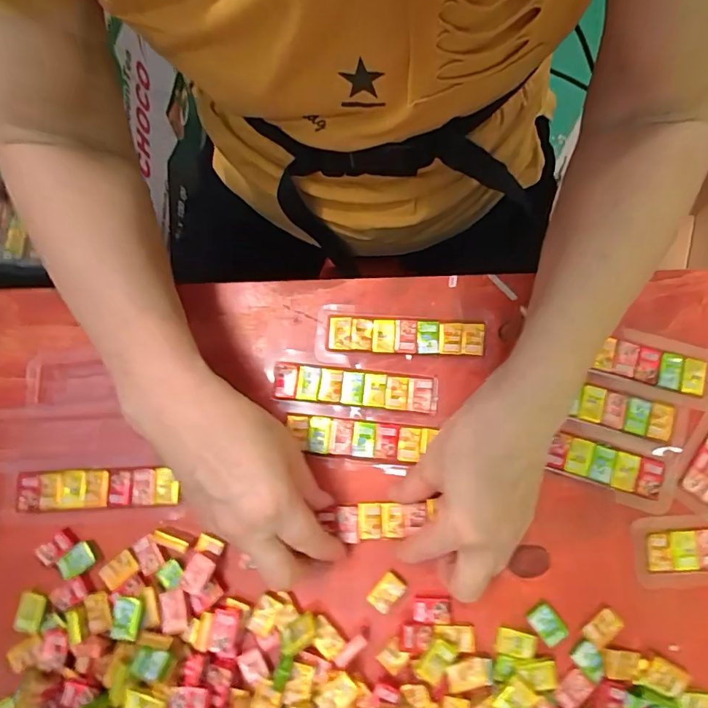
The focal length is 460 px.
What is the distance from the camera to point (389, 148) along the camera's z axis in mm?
353

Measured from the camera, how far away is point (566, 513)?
325mm

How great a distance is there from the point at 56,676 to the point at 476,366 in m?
0.364

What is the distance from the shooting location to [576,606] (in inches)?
12.39

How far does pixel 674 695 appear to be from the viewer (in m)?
0.288

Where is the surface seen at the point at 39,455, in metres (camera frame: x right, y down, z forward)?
(-0.236, 0.078, 0.381)

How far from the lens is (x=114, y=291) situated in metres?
0.298

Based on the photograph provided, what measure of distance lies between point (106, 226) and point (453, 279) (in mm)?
246

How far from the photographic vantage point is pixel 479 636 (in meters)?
0.319

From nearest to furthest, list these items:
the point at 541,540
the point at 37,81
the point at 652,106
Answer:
the point at 652,106 → the point at 37,81 → the point at 541,540

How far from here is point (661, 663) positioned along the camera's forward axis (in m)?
0.290

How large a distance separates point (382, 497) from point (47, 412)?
268 mm

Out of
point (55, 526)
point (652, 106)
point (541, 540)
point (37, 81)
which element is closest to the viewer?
point (652, 106)

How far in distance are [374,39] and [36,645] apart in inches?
17.72

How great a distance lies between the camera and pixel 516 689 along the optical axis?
0.948 ft

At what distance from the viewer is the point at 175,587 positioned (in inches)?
13.61

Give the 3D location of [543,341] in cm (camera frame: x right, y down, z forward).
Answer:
(11.0, -0.7, 25.6)

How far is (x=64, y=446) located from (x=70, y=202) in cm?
19.3

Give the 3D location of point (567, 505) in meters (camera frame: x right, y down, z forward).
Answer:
(0.157, 0.110, 0.326)

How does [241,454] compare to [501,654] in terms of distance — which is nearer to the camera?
[241,454]

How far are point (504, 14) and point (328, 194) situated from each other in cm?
20.2

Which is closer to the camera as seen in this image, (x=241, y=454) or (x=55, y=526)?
(x=241, y=454)

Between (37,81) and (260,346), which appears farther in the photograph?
(260,346)
